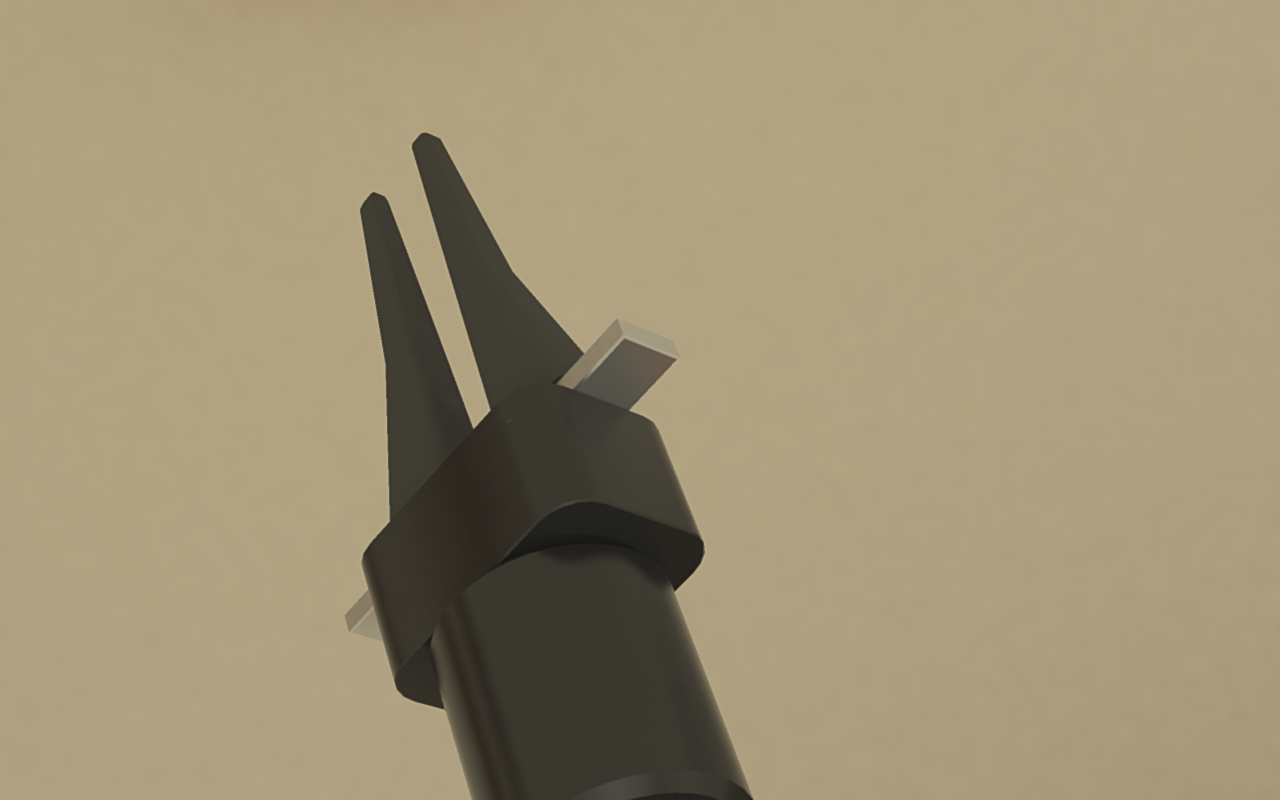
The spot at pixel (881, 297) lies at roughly 1.81 m from the camera.
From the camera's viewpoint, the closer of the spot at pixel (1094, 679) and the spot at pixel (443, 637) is the spot at pixel (443, 637).
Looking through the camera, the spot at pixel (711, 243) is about 1.81 m away.
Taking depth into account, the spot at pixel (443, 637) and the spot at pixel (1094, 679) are 1.17 m apart.
